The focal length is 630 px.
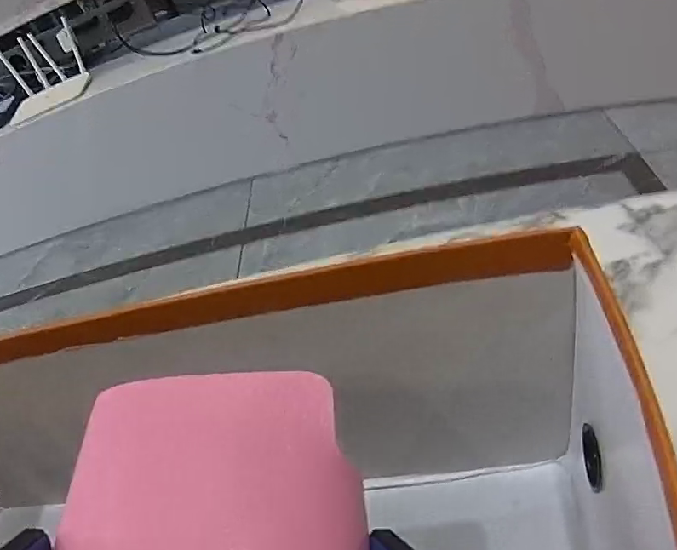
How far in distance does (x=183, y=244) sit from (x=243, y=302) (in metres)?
1.111

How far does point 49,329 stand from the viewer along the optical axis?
0.679 ft

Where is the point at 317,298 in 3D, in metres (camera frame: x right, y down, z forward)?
(-0.007, 0.007, 0.196)

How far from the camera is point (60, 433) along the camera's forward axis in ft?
0.796

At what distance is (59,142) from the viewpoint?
1.308 metres

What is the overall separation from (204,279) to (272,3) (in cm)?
67.1

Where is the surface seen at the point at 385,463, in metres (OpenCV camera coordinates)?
(0.020, 0.075, 0.249)

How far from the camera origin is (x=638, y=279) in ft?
1.050

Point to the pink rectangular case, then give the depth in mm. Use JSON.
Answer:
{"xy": [210, 540], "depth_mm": 117}

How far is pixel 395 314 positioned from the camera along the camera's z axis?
0.199 meters

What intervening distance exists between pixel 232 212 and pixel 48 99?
0.511m

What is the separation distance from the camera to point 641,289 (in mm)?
314

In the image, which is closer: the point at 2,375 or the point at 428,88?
the point at 2,375

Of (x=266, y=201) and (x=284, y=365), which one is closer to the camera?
(x=284, y=365)

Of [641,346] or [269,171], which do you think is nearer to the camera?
[641,346]

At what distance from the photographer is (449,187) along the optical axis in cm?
118.9

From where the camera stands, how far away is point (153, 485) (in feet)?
0.416

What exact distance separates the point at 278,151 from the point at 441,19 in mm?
452
